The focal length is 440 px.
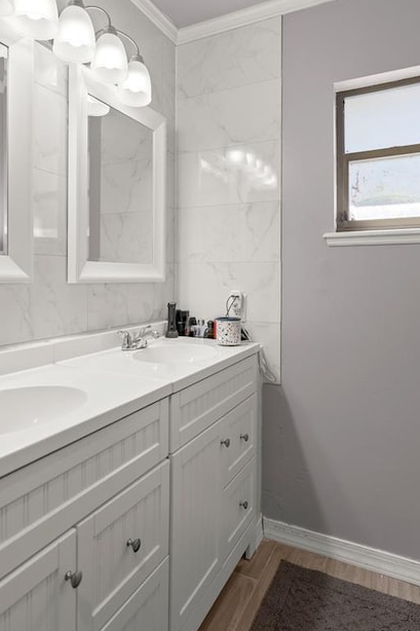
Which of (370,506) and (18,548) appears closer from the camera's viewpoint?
(18,548)

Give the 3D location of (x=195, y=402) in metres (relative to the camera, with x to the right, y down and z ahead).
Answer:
(-0.05, 0.27, 1.41)

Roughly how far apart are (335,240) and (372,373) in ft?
1.94

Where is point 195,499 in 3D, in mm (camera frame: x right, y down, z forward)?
(-51, 589, 1431)

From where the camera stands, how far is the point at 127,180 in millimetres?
1909

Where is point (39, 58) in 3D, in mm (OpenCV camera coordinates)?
(-569, -857, 1412)

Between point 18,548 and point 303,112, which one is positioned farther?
point 303,112

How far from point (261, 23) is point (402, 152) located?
2.98 ft

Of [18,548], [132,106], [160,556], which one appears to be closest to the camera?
[18,548]

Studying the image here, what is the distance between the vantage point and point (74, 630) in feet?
2.90

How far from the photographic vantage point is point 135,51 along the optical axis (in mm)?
1958

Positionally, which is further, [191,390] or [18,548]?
[191,390]

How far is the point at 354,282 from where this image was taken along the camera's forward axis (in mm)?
1976

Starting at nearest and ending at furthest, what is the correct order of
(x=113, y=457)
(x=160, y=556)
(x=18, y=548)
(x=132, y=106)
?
(x=18, y=548) → (x=113, y=457) → (x=160, y=556) → (x=132, y=106)

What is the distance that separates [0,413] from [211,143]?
1.67 meters

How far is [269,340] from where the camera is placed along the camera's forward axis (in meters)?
2.15

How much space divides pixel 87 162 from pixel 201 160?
2.57ft

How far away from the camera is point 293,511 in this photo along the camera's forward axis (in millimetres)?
2136

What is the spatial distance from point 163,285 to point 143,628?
1453mm

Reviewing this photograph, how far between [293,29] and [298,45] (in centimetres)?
9

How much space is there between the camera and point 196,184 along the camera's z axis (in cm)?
227

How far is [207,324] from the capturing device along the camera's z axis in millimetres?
2200

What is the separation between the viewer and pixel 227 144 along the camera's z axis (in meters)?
2.19
